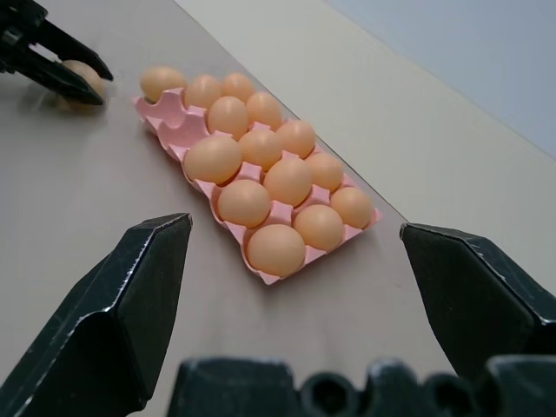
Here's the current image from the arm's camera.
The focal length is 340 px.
> Can I get the width of the egg at (274, 252)? Tell me briefly.
Around 41 mm across.
> Quick one: depth of the egg at (274, 252)? Tell me briefly.
About 239 mm.
